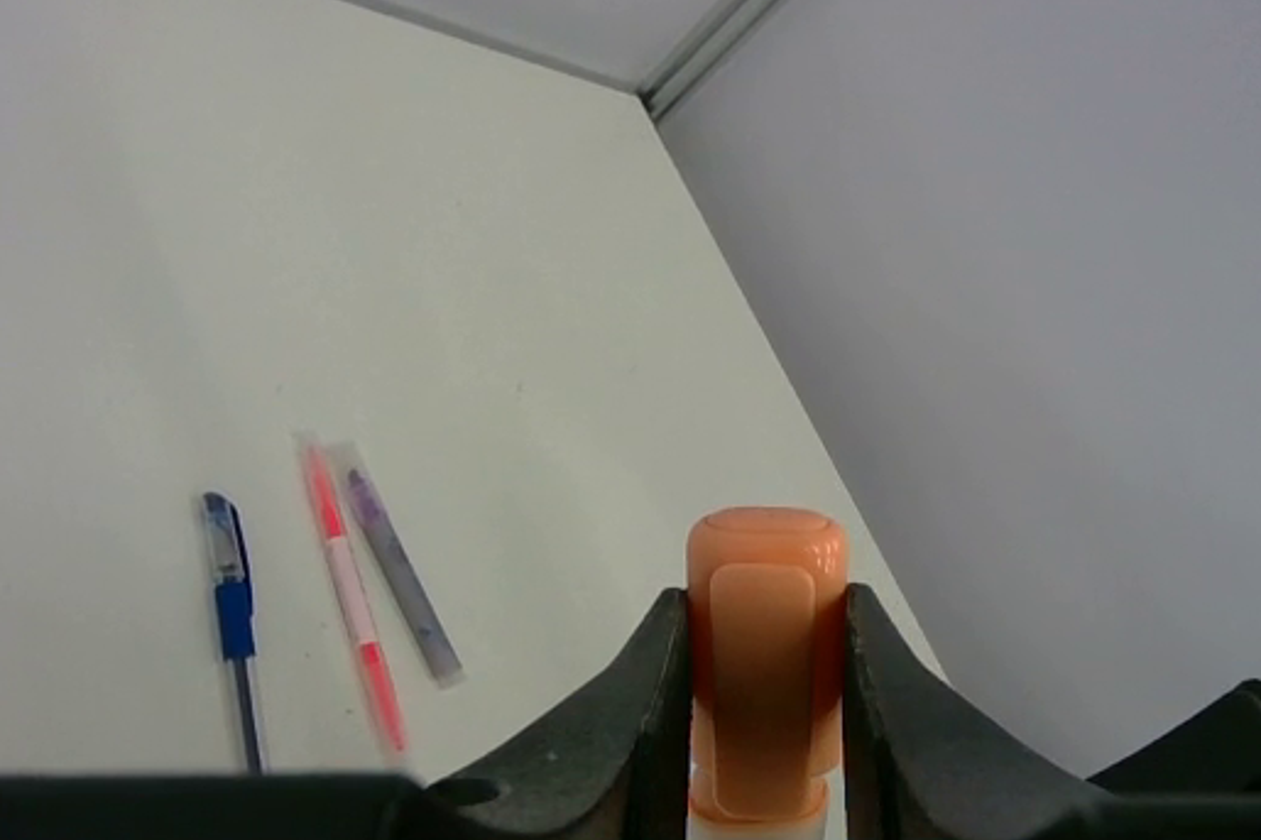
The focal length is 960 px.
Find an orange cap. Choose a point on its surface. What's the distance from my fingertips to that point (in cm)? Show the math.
Where the fingertips would meet: at (764, 608), depth ~ 14.9 cm
Orange cap: at (765, 569), depth ~ 13.3 cm
Forward = object depth - fingertip depth = 13.3 - 14.9 = -1.6 cm
Right of the fingertips ~ 0.0 cm
Down from the fingertips ~ -0.7 cm
Straight-line distance = sqrt(forward**2 + right**2 + down**2) = sqrt((-1.6)**2 + 0.0**2 + (-0.7)**2) = 1.7 cm
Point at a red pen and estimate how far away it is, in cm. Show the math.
Position in the image: (317, 473)
Edge pixels: (307, 442), (397, 752)
Apparent size = sqrt((397 - 307)**2 + (752 - 442)**2) = 323 px
Actual size ~ 14.2 cm
Depth = focal length * actual size / apparent size = 960 * 14.2 / 323 = 42.2 cm
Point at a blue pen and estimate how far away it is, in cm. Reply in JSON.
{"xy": [226, 535], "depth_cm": 36.8}
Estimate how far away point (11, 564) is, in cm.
31.6
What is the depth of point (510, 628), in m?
0.46
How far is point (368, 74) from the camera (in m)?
0.57
